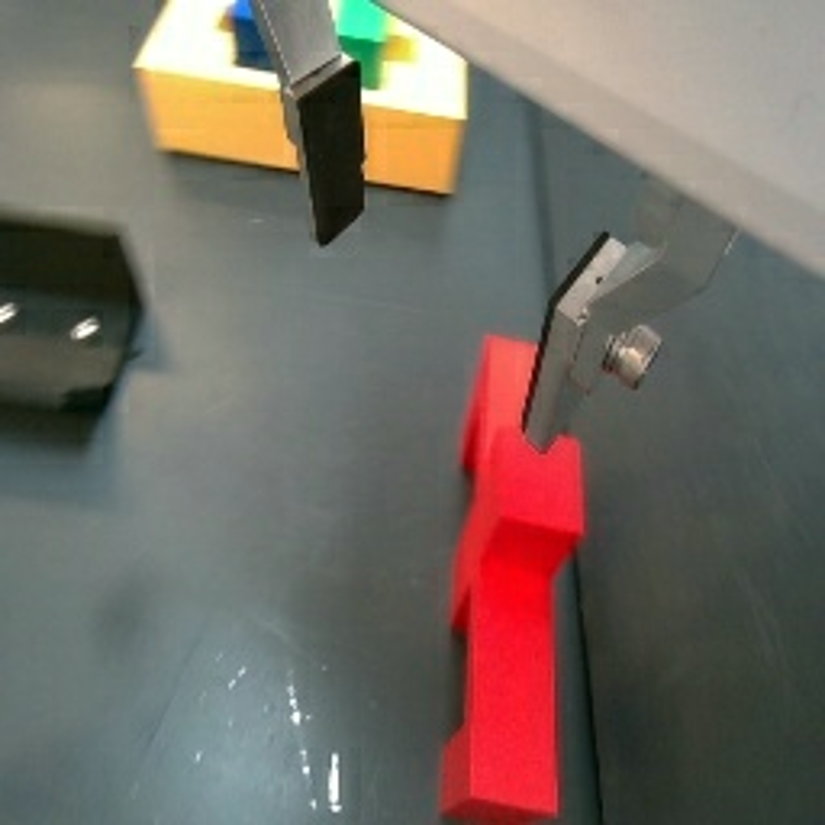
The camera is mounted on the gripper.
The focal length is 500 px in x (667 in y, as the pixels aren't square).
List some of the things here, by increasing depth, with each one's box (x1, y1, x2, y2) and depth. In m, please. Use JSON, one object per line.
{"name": "red block", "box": [442, 338, 583, 825], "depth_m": 0.177}
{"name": "green block", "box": [335, 0, 390, 90], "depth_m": 0.347}
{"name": "blue block", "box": [229, 0, 271, 71], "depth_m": 0.352}
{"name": "yellow wooden box", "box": [135, 0, 467, 193], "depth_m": 0.362}

